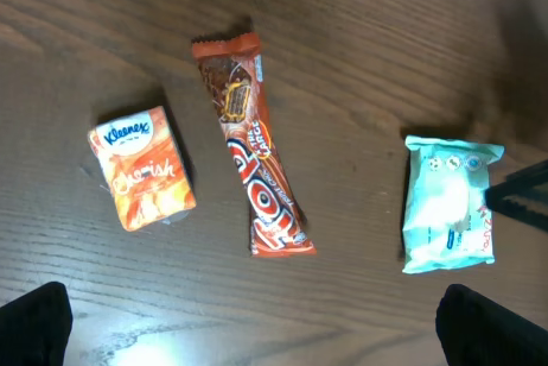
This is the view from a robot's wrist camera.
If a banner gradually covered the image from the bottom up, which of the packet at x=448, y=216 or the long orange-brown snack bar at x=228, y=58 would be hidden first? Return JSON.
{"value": "the packet"}
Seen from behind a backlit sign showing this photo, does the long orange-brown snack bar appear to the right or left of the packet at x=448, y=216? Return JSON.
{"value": "right"}
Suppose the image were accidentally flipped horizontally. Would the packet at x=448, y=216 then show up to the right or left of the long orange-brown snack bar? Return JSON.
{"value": "left"}
